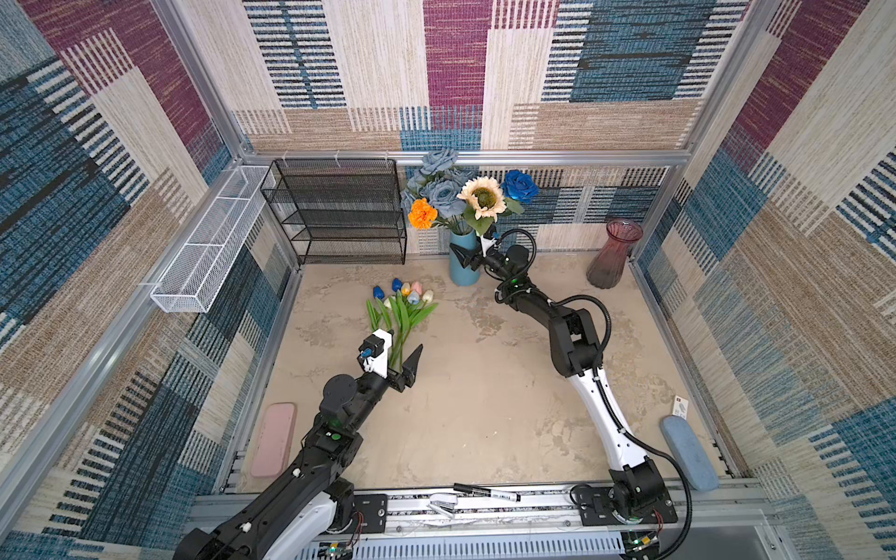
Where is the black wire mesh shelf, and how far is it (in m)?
(340, 210), 1.130 m
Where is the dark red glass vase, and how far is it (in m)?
(606, 270), 1.061 m
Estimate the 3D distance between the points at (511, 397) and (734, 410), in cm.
53.3
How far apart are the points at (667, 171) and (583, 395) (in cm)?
74.7
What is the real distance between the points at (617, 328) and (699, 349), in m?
0.209
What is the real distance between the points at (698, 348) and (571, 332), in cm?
45.0
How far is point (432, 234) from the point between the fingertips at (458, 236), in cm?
19.6
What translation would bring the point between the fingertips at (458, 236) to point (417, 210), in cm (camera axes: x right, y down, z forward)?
-10.5, -3.8, -16.6
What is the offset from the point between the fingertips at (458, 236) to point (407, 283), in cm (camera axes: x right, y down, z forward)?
-16.2, 13.9, 8.0
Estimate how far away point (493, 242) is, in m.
0.949
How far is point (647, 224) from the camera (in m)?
1.175
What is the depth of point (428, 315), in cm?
107.5
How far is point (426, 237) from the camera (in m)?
1.224
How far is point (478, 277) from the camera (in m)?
1.171
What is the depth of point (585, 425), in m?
0.870
